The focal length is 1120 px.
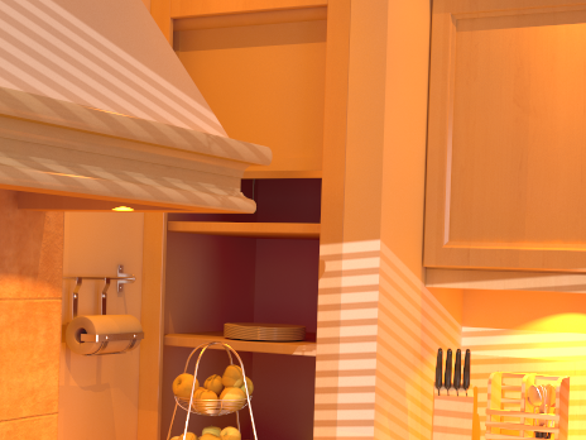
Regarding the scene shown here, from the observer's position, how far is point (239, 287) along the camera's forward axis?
3.47m

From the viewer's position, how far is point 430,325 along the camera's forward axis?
2995 millimetres

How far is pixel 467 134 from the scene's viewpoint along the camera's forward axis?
2904 mm

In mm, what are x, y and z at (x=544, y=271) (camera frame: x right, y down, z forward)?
(637, 129, 2807)

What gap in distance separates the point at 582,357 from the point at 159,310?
1.16 m

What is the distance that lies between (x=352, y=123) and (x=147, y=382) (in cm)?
90

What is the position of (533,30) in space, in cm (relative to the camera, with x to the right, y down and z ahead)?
(61, -47, 284)

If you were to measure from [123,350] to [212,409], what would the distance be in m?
0.29

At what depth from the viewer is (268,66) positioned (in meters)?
2.96

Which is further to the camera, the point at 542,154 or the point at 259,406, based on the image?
the point at 259,406

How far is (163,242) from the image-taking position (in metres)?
3.01

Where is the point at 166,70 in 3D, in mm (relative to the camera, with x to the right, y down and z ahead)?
(-236, -277, 2117)

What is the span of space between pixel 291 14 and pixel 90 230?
2.46 ft

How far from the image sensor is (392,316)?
2770mm

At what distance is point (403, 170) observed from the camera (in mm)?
2822

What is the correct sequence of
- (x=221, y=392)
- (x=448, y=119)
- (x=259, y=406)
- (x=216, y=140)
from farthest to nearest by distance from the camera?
1. (x=259, y=406)
2. (x=448, y=119)
3. (x=221, y=392)
4. (x=216, y=140)

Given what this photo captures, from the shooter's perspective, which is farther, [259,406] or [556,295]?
[259,406]

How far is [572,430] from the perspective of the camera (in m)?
3.04

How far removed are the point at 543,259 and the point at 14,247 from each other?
1.28 meters

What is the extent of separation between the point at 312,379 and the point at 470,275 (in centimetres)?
76

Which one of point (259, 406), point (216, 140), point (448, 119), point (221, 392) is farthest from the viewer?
point (259, 406)

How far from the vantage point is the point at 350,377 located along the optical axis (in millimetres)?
2719

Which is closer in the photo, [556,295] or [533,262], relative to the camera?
[533,262]
